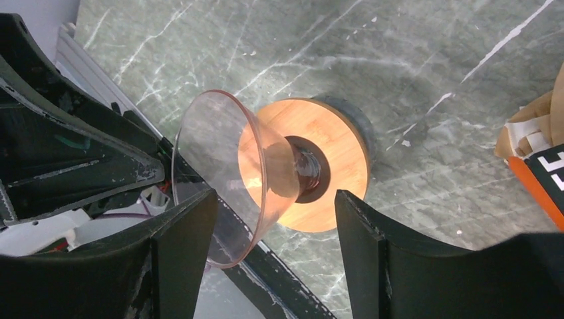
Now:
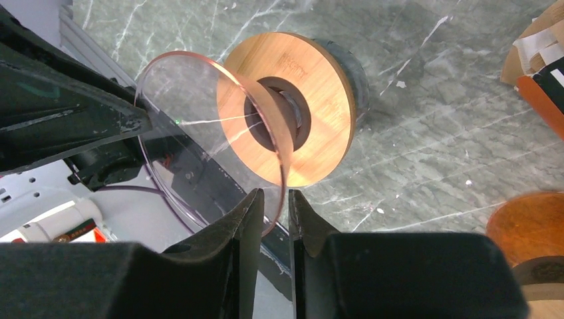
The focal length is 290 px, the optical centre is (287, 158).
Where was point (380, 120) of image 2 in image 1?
[384, 171]
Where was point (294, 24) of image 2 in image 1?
[311, 79]
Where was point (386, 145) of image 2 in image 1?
[387, 193]
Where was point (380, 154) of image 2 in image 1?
[381, 201]
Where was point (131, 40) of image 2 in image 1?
[138, 67]
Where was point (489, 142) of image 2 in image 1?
[478, 200]
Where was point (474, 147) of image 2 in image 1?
[466, 203]
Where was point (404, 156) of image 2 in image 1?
[403, 205]
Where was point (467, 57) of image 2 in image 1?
[465, 128]
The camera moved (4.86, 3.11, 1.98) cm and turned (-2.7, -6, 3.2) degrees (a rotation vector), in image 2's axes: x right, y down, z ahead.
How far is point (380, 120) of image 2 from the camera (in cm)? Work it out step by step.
Same point in image 1: (384, 171)
Lens distortion: small
With the camera's turn undone = (384, 171) rotated by (2.7, 6, -3.2) degrees = (419, 151)
Shift in x = 419 - 380 = 39 px
Pixels from centre = 419 - 287 = 132 px
Depth = (focal length * move right - pixels from centre * move ahead) / shift = (290 * 4.86 - 132 * 1.98) / 39 = (1409.4 - 261.36) / 39 = 1148.04 / 39 = 29.4 cm
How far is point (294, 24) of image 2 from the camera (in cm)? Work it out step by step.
Same point in image 1: (311, 79)
Lens distortion: small
With the camera's turn undone = (311, 79) rotated by (2.7, 6, -3.2) degrees = (338, 61)
Shift in x = 338 - 294 = 44 px
Pixels from centre = 338 - 287 = 51 px
Depth = (focal length * move right - pixels from centre * move ahead) / shift = (290 * 4.86 - 51 * 1.98) / 44 = (1409.4 - 100.98) / 44 = 1308.42 / 44 = 29.7 cm
